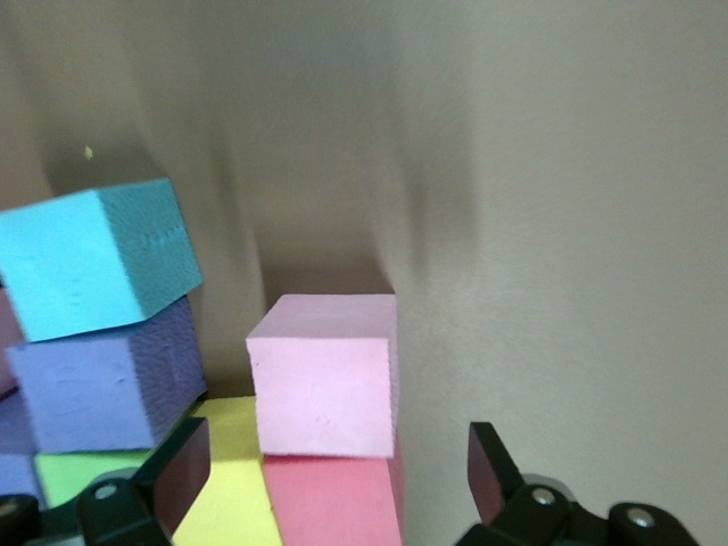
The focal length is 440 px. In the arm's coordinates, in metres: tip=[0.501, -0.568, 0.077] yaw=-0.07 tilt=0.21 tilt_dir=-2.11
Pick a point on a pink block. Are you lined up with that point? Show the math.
Pink block: at (327, 374)
Spot straight below the gripper: (348, 407)
Offset right in the picture ≈ -0.009 m
Offset up in the picture ≈ 0.014 m
Picture right, in the arm's axes = (cos(yaw), sin(yaw)) = (cos(-0.07), sin(-0.07)) = (0.998, -0.070)
Picture up, in the arm's axes = (-sin(yaw), cos(yaw)) = (0.070, 0.998)
Move = offset right × picture right + offset up × picture up = -0.009 × (0.998, -0.070) + 0.014 × (0.070, 0.998) = (-0.008, 0.015) m
Target = tip + move = (0.501, -0.568) + (-0.008, 0.015) = (0.493, -0.553) m
Distance to move = √((-0.008)² + 0.015²) = 0.017 m
Lined up (within 0.02 m)? 0.017 < 0.02, so yes
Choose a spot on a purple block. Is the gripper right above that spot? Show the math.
Purple block: at (108, 375)
Spot straight below the gripper: (348, 407)
Offset right in the picture ≈ -0.113 m
Offset up in the picture ≈ 0.008 m
Picture right, in the arm's axes = (cos(yaw), sin(yaw)) = (cos(-0.07), sin(-0.07)) = (0.998, -0.070)
Picture up, in the arm's axes = (-sin(yaw), cos(yaw)) = (0.070, 0.998)
Move = offset right × picture right + offset up × picture up = -0.113 × (0.998, -0.070) + 0.008 × (0.070, 0.998) = (-0.112, 0.016) m
Target = tip + move = (0.501, -0.568) + (-0.112, 0.016) = (0.389, -0.552) m
Distance to move = √((-0.112)² + 0.016²) = 0.113 m
Lined up (within 0.02 m)? 0.113 ≥ 0.02, so no
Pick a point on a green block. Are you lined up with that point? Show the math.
Green block: at (85, 473)
Spot straight below the gripper: (348, 407)
Offset right in the picture ≈ -0.136 m
Offset up in the picture ≈ -0.048 m
Picture right, in the arm's axes = (cos(yaw), sin(yaw)) = (cos(-0.07), sin(-0.07)) = (0.998, -0.070)
Picture up, in the arm's axes = (-sin(yaw), cos(yaw)) = (0.070, 0.998)
Move = offset right × picture right + offset up × picture up = -0.136 × (0.998, -0.070) + (-0.048) × (0.070, 0.998) = (-0.139, -0.038) m
Target = tip + move = (0.501, -0.568) + (-0.139, -0.038) = (0.362, -0.606) m
Distance to move = √((-0.139)² + (-0.038)²) = 0.144 m
Lined up (within 0.02 m)? 0.144 ≥ 0.02, so no
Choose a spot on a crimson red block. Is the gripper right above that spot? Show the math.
Crimson red block: at (337, 501)
Spot straight below the gripper: (348, 407)
Offset right in the picture ≈ -0.008 m
Offset up in the picture ≈ -0.054 m
Picture right, in the arm's axes = (cos(yaw), sin(yaw)) = (cos(-0.07), sin(-0.07)) = (0.998, -0.070)
Picture up, in the arm's axes = (-sin(yaw), cos(yaw)) = (0.070, 0.998)
Move = offset right × picture right + offset up × picture up = -0.008 × (0.998, -0.070) + (-0.054) × (0.070, 0.998) = (-0.012, -0.053) m
Target = tip + move = (0.501, -0.568) + (-0.012, -0.053) = (0.489, -0.621) m
Distance to move = √((-0.012)² + (-0.053)²) = 0.054 m
Lined up (within 0.02 m)? 0.054 ≥ 0.02, so no
